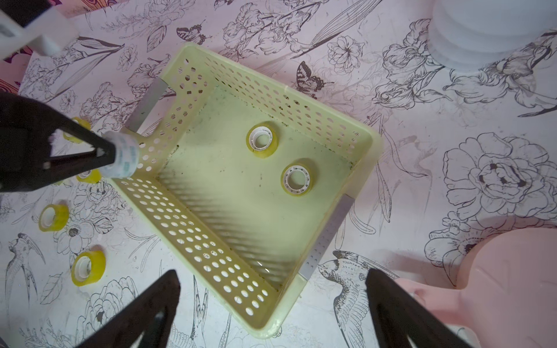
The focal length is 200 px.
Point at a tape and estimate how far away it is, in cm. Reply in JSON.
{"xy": [90, 264], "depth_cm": 33.5}
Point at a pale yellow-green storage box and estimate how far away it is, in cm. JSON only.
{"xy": [250, 236], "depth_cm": 27.6}
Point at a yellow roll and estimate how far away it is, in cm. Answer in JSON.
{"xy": [260, 129], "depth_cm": 29.7}
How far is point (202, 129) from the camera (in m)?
0.338
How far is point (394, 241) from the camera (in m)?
0.234
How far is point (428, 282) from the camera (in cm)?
21.7
